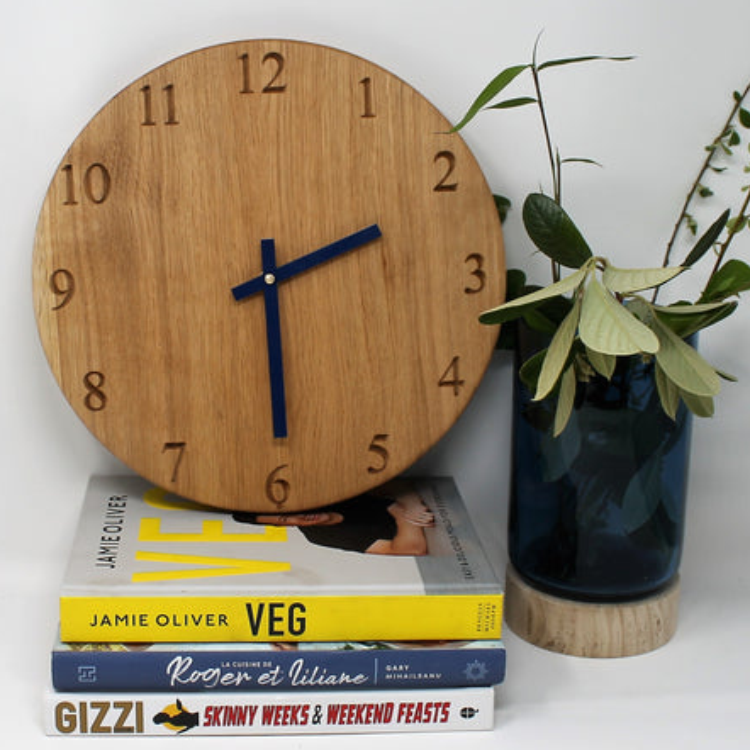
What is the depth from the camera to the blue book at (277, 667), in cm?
91.7
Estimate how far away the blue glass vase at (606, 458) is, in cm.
104.2
